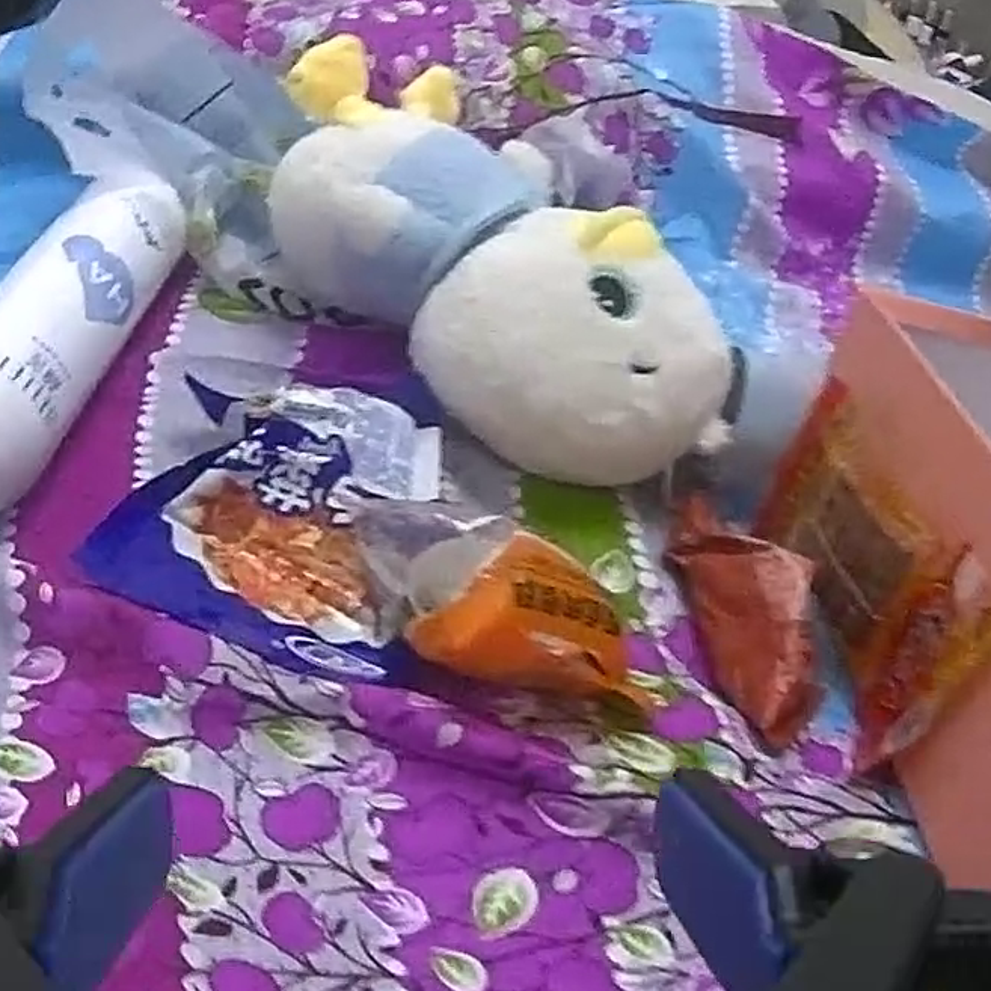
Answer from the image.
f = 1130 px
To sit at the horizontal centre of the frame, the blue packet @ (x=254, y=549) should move right.
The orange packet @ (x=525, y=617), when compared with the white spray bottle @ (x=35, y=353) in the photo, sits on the right.
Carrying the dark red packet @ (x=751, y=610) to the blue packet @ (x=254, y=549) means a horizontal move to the left in the frame.
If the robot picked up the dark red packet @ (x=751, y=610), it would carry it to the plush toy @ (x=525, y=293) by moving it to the left in the frame.
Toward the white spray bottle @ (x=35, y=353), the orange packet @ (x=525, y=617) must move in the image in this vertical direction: up.
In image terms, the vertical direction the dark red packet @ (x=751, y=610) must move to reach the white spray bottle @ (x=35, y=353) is up.
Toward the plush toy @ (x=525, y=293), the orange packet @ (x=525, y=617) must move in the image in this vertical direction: up.
